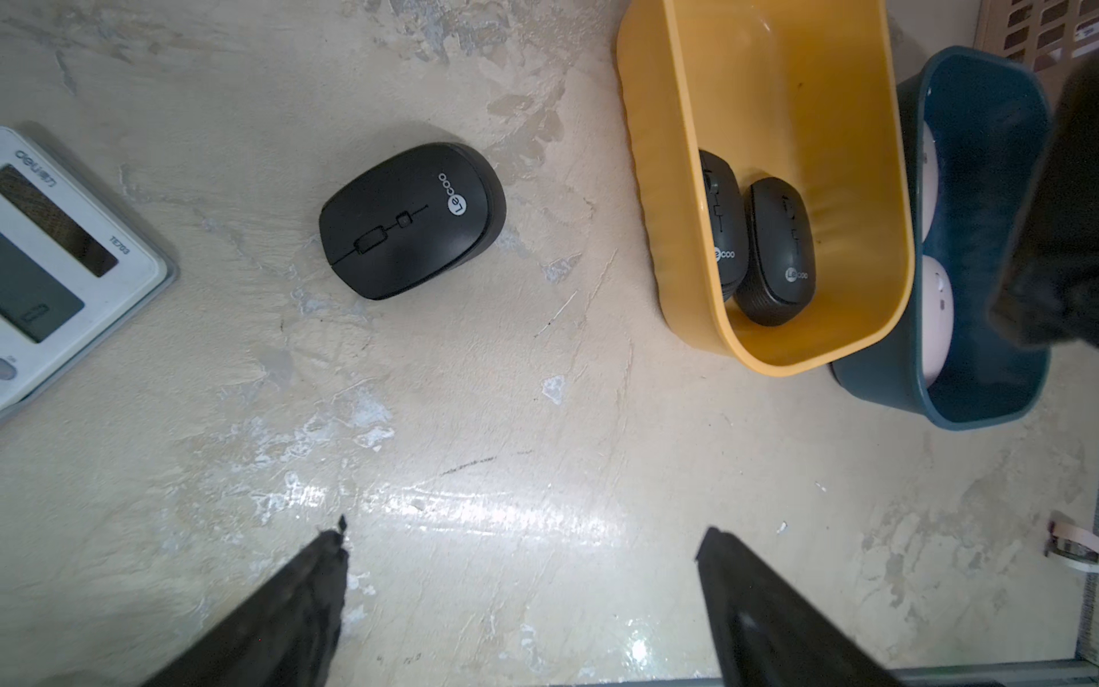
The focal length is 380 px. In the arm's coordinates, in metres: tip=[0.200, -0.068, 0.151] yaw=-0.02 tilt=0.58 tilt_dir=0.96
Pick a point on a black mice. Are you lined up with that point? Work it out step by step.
Black mice: at (418, 216)
Spot straight below the gripper: (455, 428)
Error right in the picture ≈ -0.021 m
Error up in the picture ≈ 0.105 m
Picture right, in the arm's axes = (cos(yaw), sin(yaw)) = (cos(-0.02), sin(-0.02)) = (1.000, -0.020)
Picture up, in the arm's axes = (-sin(yaw), cos(yaw)) = (0.020, 1.000)
Move = error right * picture right + error up * picture up = -0.021 * (1.000, -0.020) + 0.105 * (0.020, 1.000) = (-0.019, 0.105) m
New position = tip + move = (0.200, -0.068) + (-0.019, 0.105) = (0.181, 0.037) m
Length of the move = sqrt((-0.019)^2 + 0.105^2) = 0.107 m
Lined up (within 0.02 m)? 0.107 >= 0.02, so no
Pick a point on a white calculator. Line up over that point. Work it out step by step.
White calculator: at (82, 270)
Spot straight below the gripper: (455, 428)
Error right in the picture ≈ -0.156 m
Error up in the picture ≈ 0.077 m
Picture right, in the arm's axes = (cos(yaw), sin(yaw)) = (cos(-0.02), sin(-0.02)) = (1.000, -0.020)
Picture up, in the arm's axes = (-sin(yaw), cos(yaw)) = (0.020, 1.000)
Move = error right * picture right + error up * picture up = -0.156 * (1.000, -0.020) + 0.077 * (0.020, 1.000) = (-0.154, 0.080) m
New position = tip + move = (0.200, -0.068) + (-0.154, 0.080) = (0.046, 0.012) m
Length of the move = sqrt((-0.154)^2 + 0.080^2) = 0.174 m
Lined up before moving (within 0.02 m)? 0.174 >= 0.02, so no
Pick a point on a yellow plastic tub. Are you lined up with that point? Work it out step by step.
Yellow plastic tub: at (761, 82)
Spot straight below the gripper: (455, 428)
Error right in the picture ≈ 0.220 m
Error up in the picture ≈ 0.221 m
Picture right, in the arm's axes = (cos(yaw), sin(yaw)) = (cos(-0.02), sin(-0.02)) = (1.000, -0.020)
Picture up, in the arm's axes = (-sin(yaw), cos(yaw)) = (0.020, 1.000)
Move = error right * picture right + error up * picture up = 0.220 * (1.000, -0.020) + 0.221 * (0.020, 1.000) = (0.224, 0.217) m
New position = tip + move = (0.200, -0.068) + (0.224, 0.217) = (0.424, 0.149) m
Length of the move = sqrt(0.224^2 + 0.217^2) = 0.312 m
Lined up (within 0.02 m)? 0.312 >= 0.02, so no
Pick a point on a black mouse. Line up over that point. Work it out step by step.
Black mouse: at (719, 180)
Spot straight below the gripper: (455, 428)
Error right in the picture ≈ 0.162 m
Error up in the picture ≈ 0.142 m
Picture right, in the arm's axes = (cos(yaw), sin(yaw)) = (cos(-0.02), sin(-0.02)) = (1.000, -0.020)
Picture up, in the arm's axes = (-sin(yaw), cos(yaw)) = (0.020, 1.000)
Move = error right * picture right + error up * picture up = 0.162 * (1.000, -0.020) + 0.142 * (0.020, 1.000) = (0.165, 0.139) m
New position = tip + move = (0.200, -0.068) + (0.165, 0.139) = (0.365, 0.071) m
Length of the move = sqrt(0.165^2 + 0.139^2) = 0.216 m
Lined up before moving (within 0.02 m)? 0.216 >= 0.02, so no
